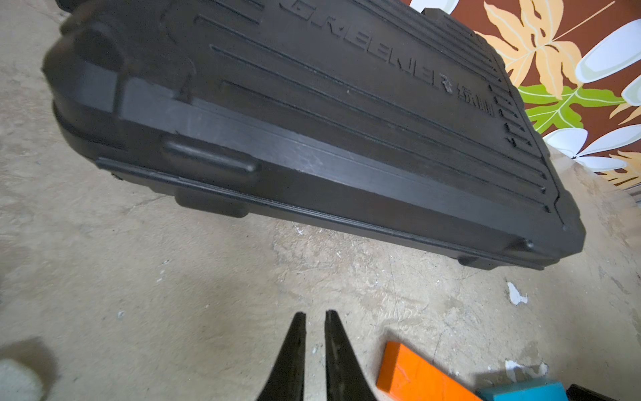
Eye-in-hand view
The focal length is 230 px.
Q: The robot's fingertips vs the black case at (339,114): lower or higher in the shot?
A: Lower.
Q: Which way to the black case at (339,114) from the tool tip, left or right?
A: Right.
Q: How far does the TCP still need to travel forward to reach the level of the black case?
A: Approx. 68 mm.
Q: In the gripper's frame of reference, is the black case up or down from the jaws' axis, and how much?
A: Up by 70 mm.
